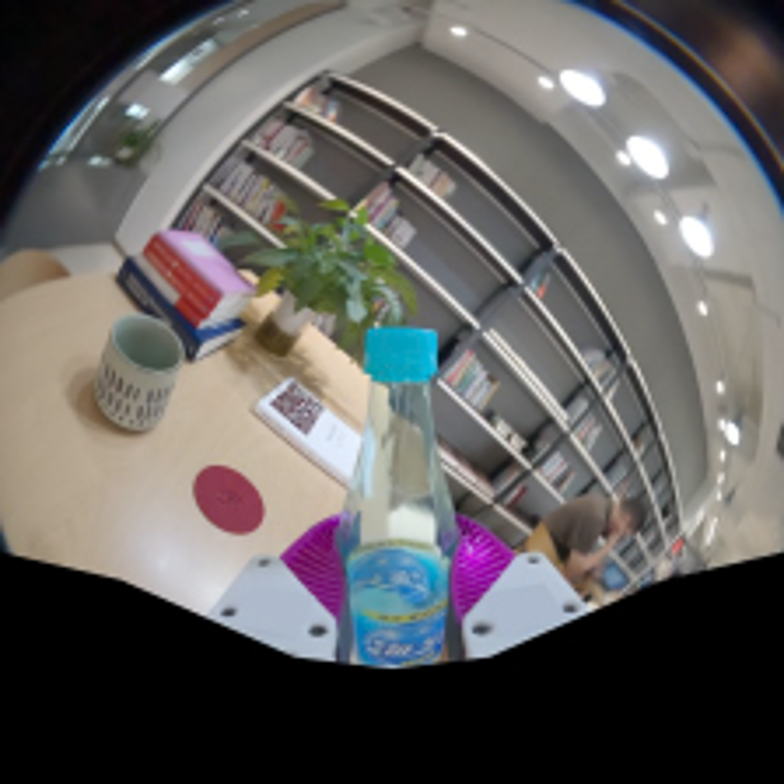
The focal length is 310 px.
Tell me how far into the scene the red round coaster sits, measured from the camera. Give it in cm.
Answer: 28.3 centimeters.
